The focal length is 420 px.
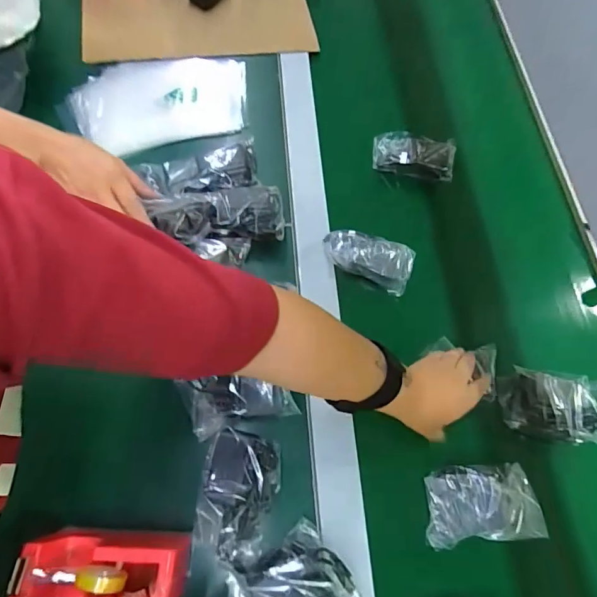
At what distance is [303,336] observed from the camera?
35.6cm

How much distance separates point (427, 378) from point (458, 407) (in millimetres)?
42

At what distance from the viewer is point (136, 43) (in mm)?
893

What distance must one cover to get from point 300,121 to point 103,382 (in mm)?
592

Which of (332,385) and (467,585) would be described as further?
(467,585)

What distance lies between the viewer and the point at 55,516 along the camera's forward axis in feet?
1.584

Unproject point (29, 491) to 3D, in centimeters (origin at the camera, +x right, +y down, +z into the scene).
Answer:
(-29.1, 20.9, 48.2)

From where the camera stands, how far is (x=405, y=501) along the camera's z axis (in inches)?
21.06

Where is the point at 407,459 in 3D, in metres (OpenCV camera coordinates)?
(0.146, 0.212, 0.553)

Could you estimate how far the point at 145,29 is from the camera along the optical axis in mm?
852

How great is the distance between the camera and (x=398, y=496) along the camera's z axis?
53.8cm

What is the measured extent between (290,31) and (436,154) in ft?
1.430

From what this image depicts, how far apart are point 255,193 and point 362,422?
13.48 inches

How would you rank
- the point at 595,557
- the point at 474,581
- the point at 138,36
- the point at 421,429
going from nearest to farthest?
the point at 421,429
the point at 474,581
the point at 595,557
the point at 138,36

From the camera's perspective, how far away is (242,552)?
43.5 cm

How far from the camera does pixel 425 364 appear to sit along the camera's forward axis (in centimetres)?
46.8

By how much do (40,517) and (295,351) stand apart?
1.164ft

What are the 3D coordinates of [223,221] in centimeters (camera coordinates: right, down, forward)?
(-9.3, -9.7, 52.5)

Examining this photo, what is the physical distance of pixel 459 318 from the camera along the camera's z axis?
3.937ft

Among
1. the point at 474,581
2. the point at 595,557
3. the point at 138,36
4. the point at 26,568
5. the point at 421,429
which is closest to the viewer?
the point at 26,568

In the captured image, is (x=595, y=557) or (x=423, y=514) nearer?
(x=423, y=514)

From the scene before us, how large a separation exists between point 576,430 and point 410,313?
2.516 ft
